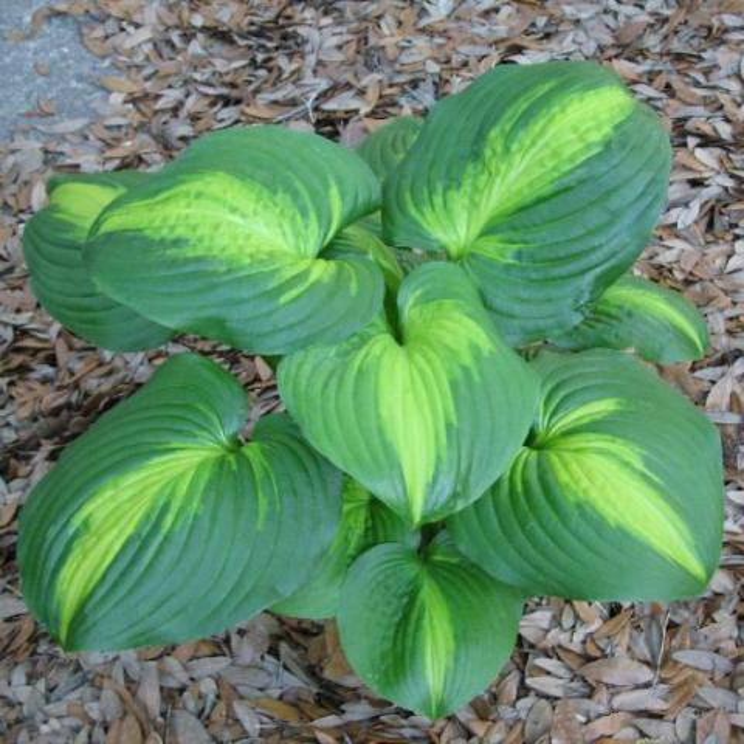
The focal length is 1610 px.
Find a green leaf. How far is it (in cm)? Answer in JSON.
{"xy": [174, 516], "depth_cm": 115.1}
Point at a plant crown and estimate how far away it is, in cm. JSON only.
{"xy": [378, 385], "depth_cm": 111.3}
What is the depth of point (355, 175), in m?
1.205
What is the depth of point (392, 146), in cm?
137.9
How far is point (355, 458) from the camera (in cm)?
109.0
